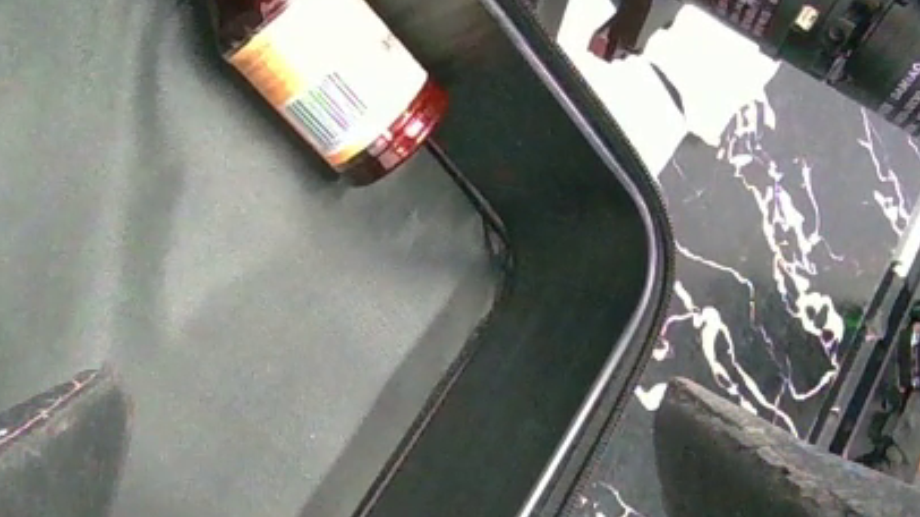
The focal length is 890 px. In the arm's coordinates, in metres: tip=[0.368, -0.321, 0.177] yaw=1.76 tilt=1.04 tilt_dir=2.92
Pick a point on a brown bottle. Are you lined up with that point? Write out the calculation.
Brown bottle: pixel (300, 32)
Going straight down, the gripper lands at: (120, 354)
Gap right in the image ≈ 0.039 m
Gap up in the image ≈ 0.096 m
Image right, in the arm's axes = (cos(yaw), sin(yaw)) = (cos(1.76), sin(1.76)) = (-0.188, 0.982)
Image up, in the arm's axes = (-sin(yaw), cos(yaw)) = (-0.982, -0.188)
Move = gap right × image right + gap up × image up = 0.039 × (-0.188, 0.982) + 0.096 × (-0.982, -0.188) = (-0.102, 0.020) m
Goal = tip + move = (0.368, -0.321) + (-0.102, 0.020) = (0.266, -0.301) m
Length of the move = √((-0.102)² + 0.020²) = 0.104 m
Lined up (within 0.02 m)? 0.104 ≥ 0.02, so no
